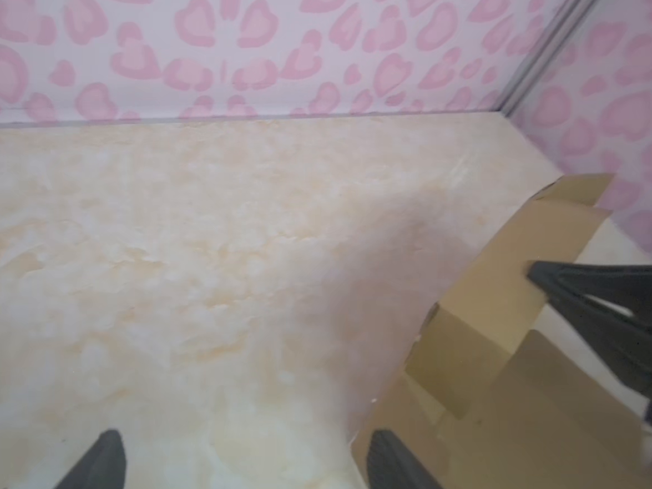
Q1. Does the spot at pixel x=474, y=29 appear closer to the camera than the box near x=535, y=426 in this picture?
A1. no

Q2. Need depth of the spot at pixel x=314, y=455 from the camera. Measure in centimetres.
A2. roughly 33.4 cm

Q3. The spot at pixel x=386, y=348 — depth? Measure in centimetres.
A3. roughly 42.3 cm

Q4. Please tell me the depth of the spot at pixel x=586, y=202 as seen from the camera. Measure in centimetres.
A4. roughly 37.3 cm

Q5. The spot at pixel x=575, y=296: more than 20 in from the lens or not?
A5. no

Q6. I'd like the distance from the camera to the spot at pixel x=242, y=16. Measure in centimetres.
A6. roughly 50.5 cm

